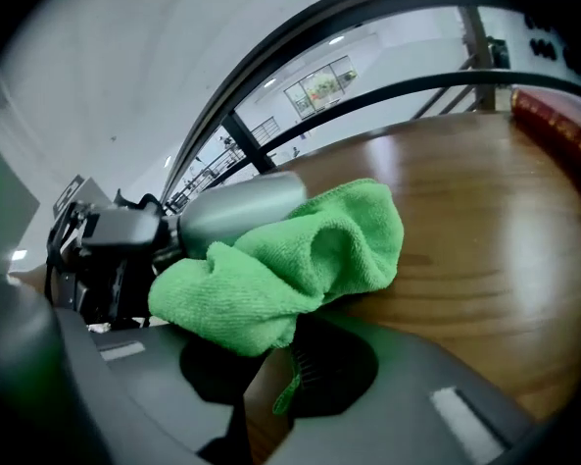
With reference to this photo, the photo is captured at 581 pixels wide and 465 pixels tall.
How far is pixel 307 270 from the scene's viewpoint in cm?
7.0

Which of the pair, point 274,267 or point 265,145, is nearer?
point 274,267

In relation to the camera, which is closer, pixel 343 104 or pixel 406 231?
pixel 406 231

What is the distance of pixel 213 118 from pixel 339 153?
1.414 ft

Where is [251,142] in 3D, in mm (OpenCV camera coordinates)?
(-130, -302, 444)

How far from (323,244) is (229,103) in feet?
1.622

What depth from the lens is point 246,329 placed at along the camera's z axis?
0.058 metres

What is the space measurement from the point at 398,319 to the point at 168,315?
0.399ft

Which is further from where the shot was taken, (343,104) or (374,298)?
(343,104)

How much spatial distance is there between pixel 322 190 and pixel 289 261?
15.9 centimetres

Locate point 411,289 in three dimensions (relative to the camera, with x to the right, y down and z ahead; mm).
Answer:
(76, 35, 74)

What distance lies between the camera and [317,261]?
0.081m

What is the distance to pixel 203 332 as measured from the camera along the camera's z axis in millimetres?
52

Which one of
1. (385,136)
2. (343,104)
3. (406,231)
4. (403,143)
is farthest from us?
(343,104)

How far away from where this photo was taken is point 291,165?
0.338m

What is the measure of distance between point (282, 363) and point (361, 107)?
1.503ft

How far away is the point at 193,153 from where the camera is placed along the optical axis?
0.543 m

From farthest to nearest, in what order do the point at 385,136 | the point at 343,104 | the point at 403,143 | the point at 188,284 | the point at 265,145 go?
the point at 265,145 → the point at 343,104 → the point at 385,136 → the point at 403,143 → the point at 188,284

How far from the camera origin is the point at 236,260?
7.0 centimetres

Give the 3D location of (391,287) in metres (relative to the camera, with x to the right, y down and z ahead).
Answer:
(0.066, 0.036, 0.083)

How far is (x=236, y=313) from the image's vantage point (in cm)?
5.7

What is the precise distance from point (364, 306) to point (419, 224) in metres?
0.077

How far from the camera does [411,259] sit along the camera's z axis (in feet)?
0.280
